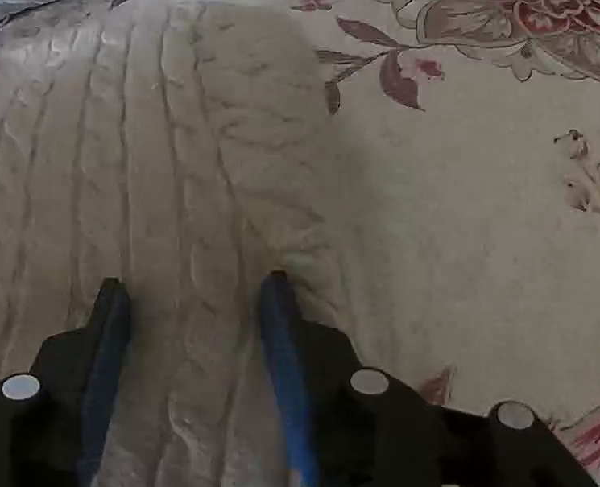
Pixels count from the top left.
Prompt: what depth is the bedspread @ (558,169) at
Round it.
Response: 17 cm.

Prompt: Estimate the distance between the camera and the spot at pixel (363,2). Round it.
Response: 24 cm.

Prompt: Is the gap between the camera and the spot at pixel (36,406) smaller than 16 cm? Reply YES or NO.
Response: YES.

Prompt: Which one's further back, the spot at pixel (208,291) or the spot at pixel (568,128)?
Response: The spot at pixel (568,128).

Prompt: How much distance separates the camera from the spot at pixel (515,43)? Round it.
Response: 22 cm.

